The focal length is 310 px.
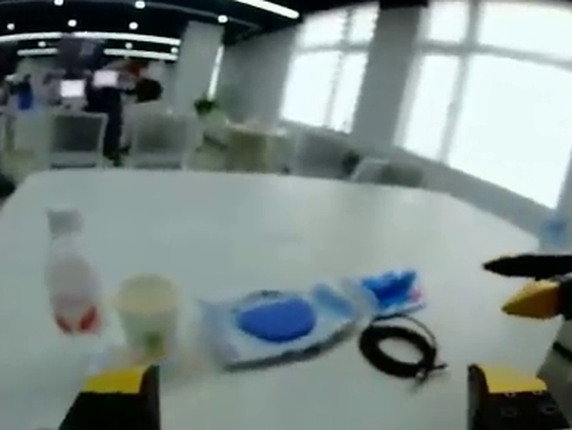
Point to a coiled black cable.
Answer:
(399,348)

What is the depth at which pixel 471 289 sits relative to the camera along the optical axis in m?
0.61

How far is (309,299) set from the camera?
1.505 ft

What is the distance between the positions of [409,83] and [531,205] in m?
1.72

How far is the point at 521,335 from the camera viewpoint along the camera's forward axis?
0.44 m

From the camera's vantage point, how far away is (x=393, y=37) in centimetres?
296.0

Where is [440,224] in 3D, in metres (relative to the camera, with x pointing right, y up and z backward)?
(0.602, -0.031, -1.118)

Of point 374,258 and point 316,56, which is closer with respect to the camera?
point 374,258

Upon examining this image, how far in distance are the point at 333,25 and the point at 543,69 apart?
9.628 feet

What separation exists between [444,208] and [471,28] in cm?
208.9

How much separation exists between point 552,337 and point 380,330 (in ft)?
1.39

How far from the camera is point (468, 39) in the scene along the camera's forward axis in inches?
88.15

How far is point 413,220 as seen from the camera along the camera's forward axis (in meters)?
1.10

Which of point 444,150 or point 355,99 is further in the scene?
point 355,99

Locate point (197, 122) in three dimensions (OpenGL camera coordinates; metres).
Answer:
(-1.027, 1.067, -3.413)

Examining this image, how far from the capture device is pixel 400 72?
2906mm

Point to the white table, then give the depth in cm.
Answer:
(269,206), 89.5 cm

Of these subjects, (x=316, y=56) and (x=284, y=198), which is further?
(x=316, y=56)

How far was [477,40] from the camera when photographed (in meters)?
2.16

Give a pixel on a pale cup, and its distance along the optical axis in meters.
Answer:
(149, 314), 0.259 meters

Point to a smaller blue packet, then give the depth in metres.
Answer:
(391, 289), 0.501 metres

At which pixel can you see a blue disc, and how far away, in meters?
(277, 321), 0.390 meters

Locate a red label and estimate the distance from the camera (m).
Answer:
[81,324], 0.222 m
